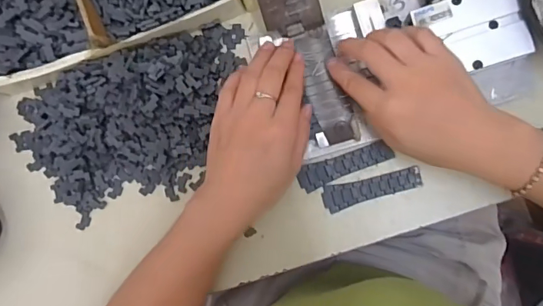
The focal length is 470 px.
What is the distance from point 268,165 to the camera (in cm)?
35.8

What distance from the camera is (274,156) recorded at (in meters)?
0.36

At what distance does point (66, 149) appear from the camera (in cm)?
41.7

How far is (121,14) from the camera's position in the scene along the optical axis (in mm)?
396

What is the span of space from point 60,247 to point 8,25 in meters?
0.20

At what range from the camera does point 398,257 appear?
553 millimetres

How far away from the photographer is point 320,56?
0.40 metres

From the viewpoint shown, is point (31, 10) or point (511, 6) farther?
point (31, 10)

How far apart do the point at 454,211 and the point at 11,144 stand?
408 millimetres

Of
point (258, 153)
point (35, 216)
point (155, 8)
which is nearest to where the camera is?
point (258, 153)

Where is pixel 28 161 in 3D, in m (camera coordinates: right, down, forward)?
(-0.229, 0.008, 0.442)

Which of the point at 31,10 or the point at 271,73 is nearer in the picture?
the point at 271,73

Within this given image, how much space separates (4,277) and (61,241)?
0.220 ft

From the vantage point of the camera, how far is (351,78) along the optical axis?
0.37 m

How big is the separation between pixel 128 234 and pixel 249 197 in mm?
143

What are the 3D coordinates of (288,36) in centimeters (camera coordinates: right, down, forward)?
(1.5, -9.9, 39.8)

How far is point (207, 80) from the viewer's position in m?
0.41

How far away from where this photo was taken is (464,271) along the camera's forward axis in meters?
0.55

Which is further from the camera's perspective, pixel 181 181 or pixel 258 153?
pixel 181 181

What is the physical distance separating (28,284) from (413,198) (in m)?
0.36

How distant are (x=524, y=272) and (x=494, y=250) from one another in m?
0.29

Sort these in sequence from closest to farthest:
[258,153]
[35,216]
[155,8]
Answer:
[258,153] → [155,8] → [35,216]

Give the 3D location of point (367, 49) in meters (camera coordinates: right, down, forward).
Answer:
(0.071, -0.077, 0.350)
